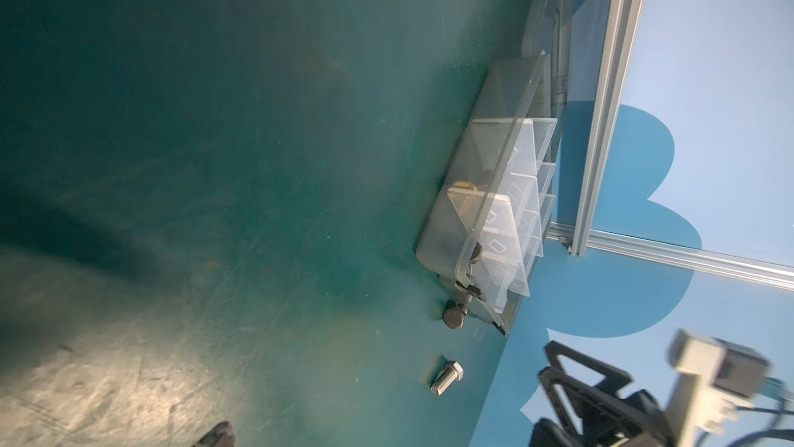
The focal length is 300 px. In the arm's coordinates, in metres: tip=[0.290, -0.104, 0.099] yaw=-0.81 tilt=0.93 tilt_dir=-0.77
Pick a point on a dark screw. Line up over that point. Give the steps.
Dark screw: pixel (454, 315)
Going straight down, the gripper lands at: (245, 313)
Gap right in the picture: about 0.217 m
Gap up in the picture: about -0.125 m
Picture right, in the arm's axes = (cos(yaw), sin(yaw)) = (cos(-0.81), sin(-0.81)) = (0.689, -0.724)
Picture up, in the arm's axes = (-sin(yaw), cos(yaw)) = (0.724, 0.689)
Move = gap right * picture right + gap up * picture up = 0.217 * (0.689, -0.724) + (-0.125) * (0.724, 0.689) = (0.059, -0.243) m
Goal = tip + move = (0.290, -0.104) + (0.059, -0.243) = (0.349, -0.347) m
Length of the move = sqrt(0.059^2 + (-0.243)^2) = 0.250 m
Already lined up (within 0.02 m)? 0.250 >= 0.02, so no
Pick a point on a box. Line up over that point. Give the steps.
Box: pixel (442, 227)
Going straight down, the gripper lands at: (245, 313)
Gap right in the picture: about 0.157 m
Gap up in the picture: about -0.003 m
Picture right, in the arm's axes = (cos(yaw), sin(yaw)) = (cos(-0.81), sin(-0.81)) = (0.689, -0.724)
Picture up, in the arm's axes = (-sin(yaw), cos(yaw)) = (0.724, 0.689)
Move = gap right * picture right + gap up * picture up = 0.157 * (0.689, -0.724) + (-0.003) * (0.724, 0.689) = (0.106, -0.116) m
Goal = tip + move = (0.290, -0.104) + (0.106, -0.116) = (0.396, -0.220) m
Length of the move = sqrt(0.106^2 + (-0.116)^2) = 0.157 m
Already lined up (within 0.02 m)? 0.157 >= 0.02, so no
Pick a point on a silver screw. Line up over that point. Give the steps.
Silver screw: pixel (446, 377)
Going straight down, the gripper lands at: (245, 313)
Gap right in the picture: about 0.218 m
Gap up in the picture: about -0.217 m
Picture right, in the arm's axes = (cos(yaw), sin(yaw)) = (cos(-0.81), sin(-0.81)) = (0.689, -0.724)
Picture up, in the arm's axes = (-sin(yaw), cos(yaw)) = (0.724, 0.689)
Move = gap right * picture right + gap up * picture up = 0.218 * (0.689, -0.724) + (-0.217) * (0.724, 0.689) = (-0.007, -0.307) m
Goal = tip + move = (0.290, -0.104) + (-0.007, -0.307) = (0.283, -0.411) m
Length of the move = sqrt((-0.007)^2 + (-0.307)^2) = 0.307 m
Already lined up (within 0.02 m)? 0.307 >= 0.02, so no
